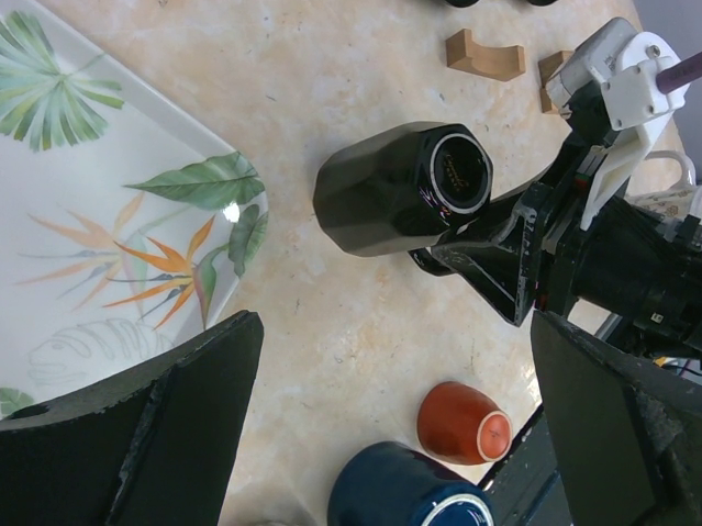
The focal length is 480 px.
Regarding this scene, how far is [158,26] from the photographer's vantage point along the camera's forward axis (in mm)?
302

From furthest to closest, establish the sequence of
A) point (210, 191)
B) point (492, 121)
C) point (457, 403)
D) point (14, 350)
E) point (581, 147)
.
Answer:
point (492, 121) > point (457, 403) > point (210, 191) > point (14, 350) > point (581, 147)

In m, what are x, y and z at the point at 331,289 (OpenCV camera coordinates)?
(-0.014, 0.019, 0.351)

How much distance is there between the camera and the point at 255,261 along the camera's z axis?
1.065 ft

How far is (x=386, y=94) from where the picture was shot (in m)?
0.382

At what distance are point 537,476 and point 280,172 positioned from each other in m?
0.370

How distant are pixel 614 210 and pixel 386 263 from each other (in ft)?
0.604

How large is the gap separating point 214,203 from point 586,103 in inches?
8.77

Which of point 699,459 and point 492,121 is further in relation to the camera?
point 492,121

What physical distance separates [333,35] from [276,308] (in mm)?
209

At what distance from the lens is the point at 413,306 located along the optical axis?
0.386 meters

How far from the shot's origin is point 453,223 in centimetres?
27.2

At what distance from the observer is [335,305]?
1.154 feet

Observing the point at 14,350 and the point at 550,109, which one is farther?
the point at 550,109

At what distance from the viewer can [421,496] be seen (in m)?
0.289

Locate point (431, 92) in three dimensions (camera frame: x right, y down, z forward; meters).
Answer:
(0.070, -0.147, 0.404)

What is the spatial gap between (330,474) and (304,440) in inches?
1.34

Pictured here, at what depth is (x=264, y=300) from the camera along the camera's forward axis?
0.326 metres

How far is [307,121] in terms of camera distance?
347 mm

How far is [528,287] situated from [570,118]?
100mm

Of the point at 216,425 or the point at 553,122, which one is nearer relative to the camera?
the point at 216,425

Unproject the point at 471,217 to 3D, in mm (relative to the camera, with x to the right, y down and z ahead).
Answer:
(72, -27, 275)

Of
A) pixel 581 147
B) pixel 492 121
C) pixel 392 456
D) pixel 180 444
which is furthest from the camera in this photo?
pixel 492 121
